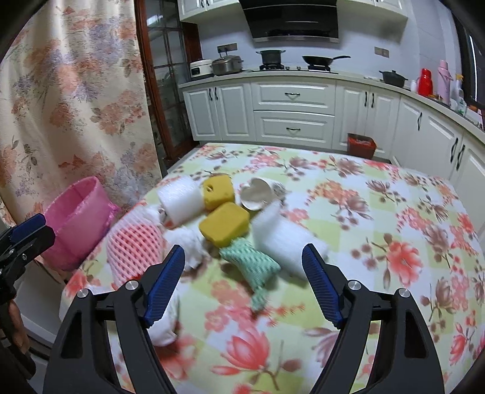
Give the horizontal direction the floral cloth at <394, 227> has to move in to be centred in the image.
left
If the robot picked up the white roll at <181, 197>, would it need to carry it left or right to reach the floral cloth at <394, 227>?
right
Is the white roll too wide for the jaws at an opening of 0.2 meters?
no
